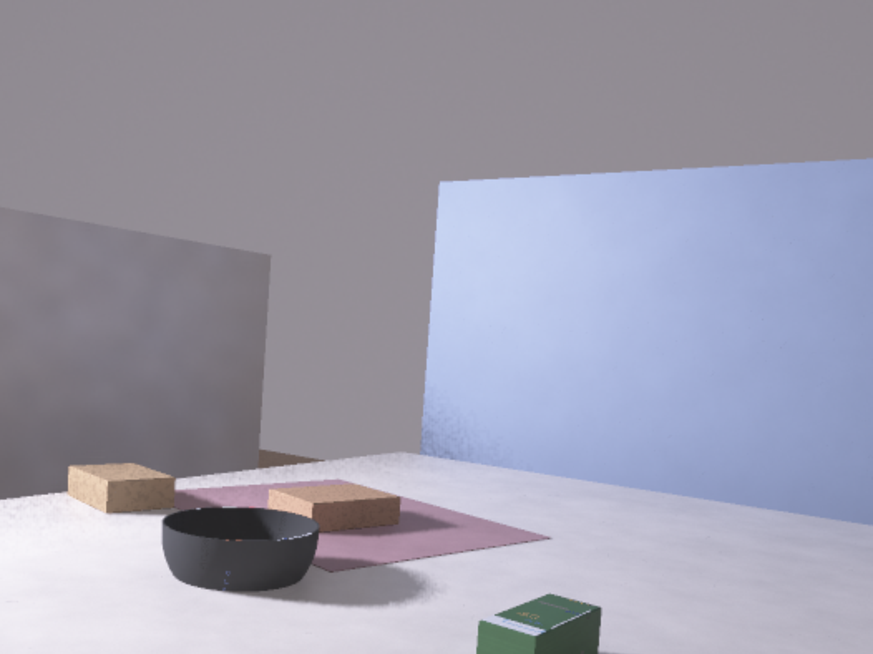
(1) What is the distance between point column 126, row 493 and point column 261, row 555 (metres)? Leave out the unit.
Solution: 0.244
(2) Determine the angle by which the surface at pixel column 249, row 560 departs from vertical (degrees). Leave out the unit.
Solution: 7
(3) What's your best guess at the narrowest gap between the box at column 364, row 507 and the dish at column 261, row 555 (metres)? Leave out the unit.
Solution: 0.074
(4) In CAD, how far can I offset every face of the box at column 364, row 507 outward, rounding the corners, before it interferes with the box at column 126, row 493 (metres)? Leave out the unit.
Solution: 0.083
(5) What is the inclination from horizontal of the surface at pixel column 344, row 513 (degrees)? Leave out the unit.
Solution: 90
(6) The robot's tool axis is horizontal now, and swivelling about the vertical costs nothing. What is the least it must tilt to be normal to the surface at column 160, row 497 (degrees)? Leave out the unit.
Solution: 0
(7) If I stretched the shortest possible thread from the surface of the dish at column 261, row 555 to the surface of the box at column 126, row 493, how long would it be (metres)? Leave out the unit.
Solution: 0.146
